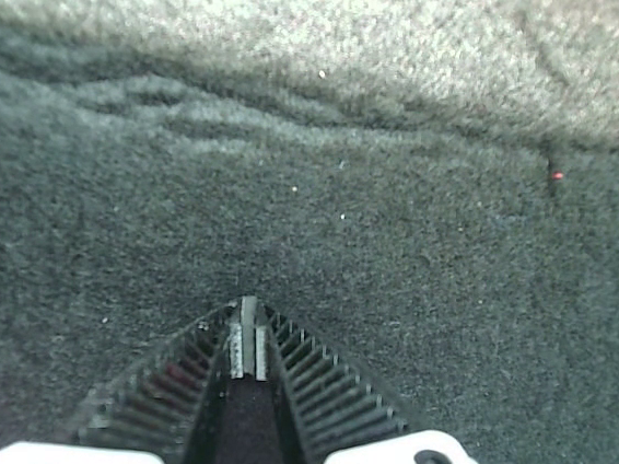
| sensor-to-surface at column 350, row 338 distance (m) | 0.134 |
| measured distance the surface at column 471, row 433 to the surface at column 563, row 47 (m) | 0.106 |
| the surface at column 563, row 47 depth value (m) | 0.127 |
